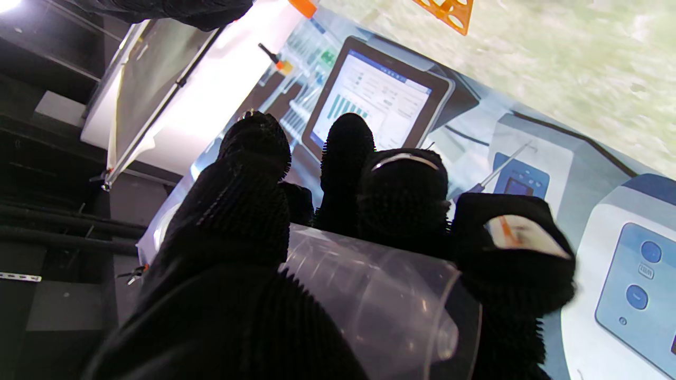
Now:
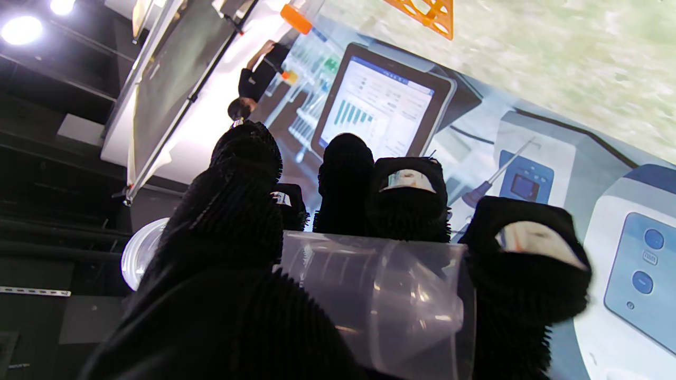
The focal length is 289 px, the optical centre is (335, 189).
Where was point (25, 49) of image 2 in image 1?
[4, 20]
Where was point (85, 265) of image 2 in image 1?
[59, 250]
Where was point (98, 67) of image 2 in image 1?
[82, 43]
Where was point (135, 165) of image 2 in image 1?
[117, 149]
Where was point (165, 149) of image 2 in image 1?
[148, 134]
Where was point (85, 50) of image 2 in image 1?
[70, 26]
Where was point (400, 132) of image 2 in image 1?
[394, 129]
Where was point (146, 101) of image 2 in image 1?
[131, 82]
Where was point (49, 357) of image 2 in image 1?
[16, 344]
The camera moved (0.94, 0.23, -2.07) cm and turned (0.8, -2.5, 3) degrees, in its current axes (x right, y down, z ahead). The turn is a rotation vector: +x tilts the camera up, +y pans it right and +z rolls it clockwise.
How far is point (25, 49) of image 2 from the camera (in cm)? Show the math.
In image 1: (4, 20)
Lens distortion: too large to triangulate
Depth: about 312.9 cm
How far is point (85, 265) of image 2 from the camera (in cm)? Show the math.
In image 1: (59, 250)
Lens distortion: small
Corrected for the turn = (59, 250) rotated by (-0.8, 2.5, -3) degrees = (85, 265)
Parallax in x = 85 - 85 = 0 px, too small to triangulate
Depth: about 267.1 cm
